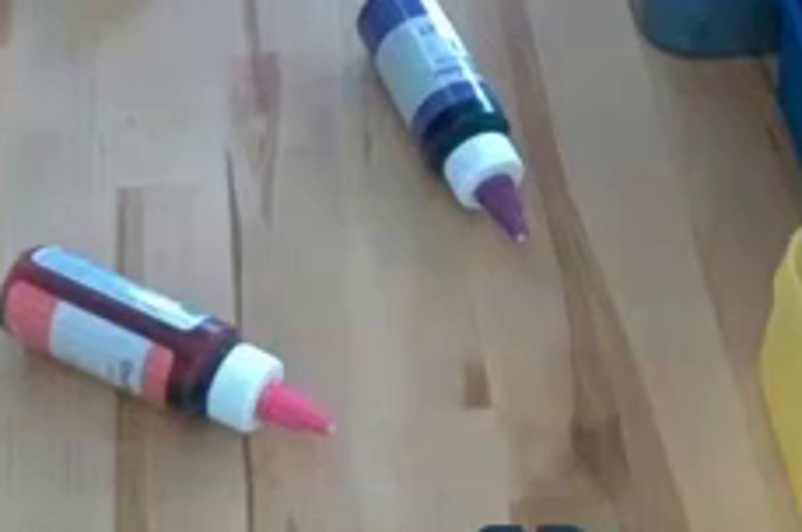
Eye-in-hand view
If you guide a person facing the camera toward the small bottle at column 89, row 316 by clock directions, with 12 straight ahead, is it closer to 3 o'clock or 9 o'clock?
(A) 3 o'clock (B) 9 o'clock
(A)

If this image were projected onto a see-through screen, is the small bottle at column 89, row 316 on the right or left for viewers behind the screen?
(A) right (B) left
(A)

